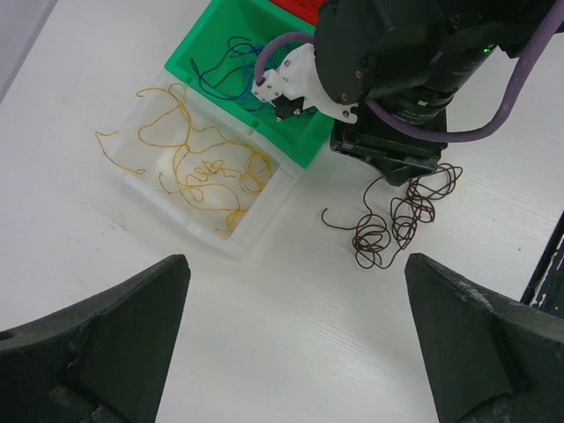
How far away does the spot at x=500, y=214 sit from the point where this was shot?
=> 39.9cm
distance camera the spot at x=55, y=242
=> 50.4cm
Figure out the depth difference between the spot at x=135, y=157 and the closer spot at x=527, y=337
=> 36.8cm
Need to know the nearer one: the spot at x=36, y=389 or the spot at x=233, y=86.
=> the spot at x=36, y=389
